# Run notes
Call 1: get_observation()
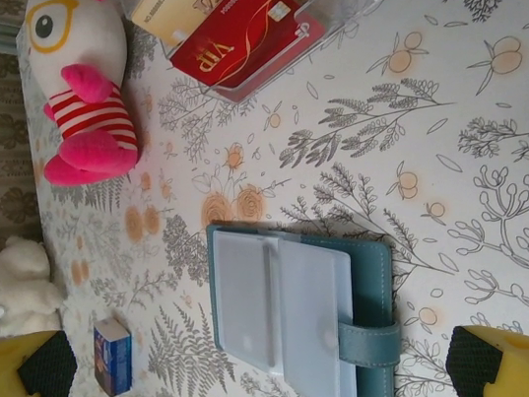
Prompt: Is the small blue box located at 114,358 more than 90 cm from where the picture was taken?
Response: no

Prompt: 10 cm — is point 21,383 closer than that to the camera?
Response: yes

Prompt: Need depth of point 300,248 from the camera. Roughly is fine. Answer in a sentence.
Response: Point 300,248 sits 23 cm from the camera.

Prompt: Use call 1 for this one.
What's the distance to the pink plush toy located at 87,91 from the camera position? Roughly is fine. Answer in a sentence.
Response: The camera is separated from the pink plush toy located at 87,91 by 33 cm.

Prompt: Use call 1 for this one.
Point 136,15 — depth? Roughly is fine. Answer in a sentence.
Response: Seen from the camera, point 136,15 lies at a depth of 23 cm.

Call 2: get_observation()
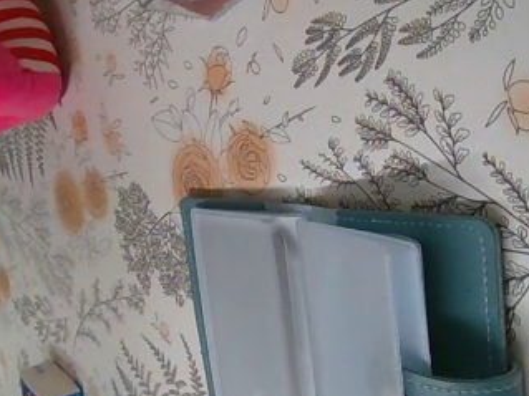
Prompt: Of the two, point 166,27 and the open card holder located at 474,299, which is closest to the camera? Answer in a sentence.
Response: Of point 166,27 and the open card holder located at 474,299, the camera is closer to the open card holder located at 474,299.

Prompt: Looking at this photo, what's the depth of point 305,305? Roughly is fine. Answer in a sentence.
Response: The scene depth at point 305,305 is 23 cm.

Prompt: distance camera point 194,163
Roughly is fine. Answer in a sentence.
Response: Point 194,163 is at a depth of 29 cm.

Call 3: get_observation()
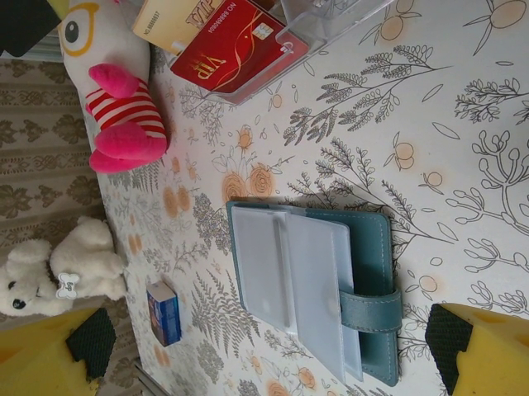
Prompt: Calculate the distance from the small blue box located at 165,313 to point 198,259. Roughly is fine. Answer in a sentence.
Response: The estimated distance from point 198,259 to the small blue box located at 165,313 is 12 cm.

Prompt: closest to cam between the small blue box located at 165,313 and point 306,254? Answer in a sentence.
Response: When the small blue box located at 165,313 and point 306,254 are compared by distance to the camera, the closer is point 306,254.

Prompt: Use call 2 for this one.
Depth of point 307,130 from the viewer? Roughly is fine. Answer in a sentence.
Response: Relative to the camera, point 307,130 sits at a depth of 23 cm.

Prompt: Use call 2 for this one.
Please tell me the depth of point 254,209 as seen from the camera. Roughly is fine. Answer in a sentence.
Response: From where the picture was taken, point 254,209 is about 26 cm away.

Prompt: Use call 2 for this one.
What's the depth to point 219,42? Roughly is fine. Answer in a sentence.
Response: The range from the camera to point 219,42 is 26 cm.

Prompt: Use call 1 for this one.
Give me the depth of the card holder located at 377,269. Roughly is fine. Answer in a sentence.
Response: Seen from the camera, the card holder located at 377,269 lies at a depth of 21 cm.

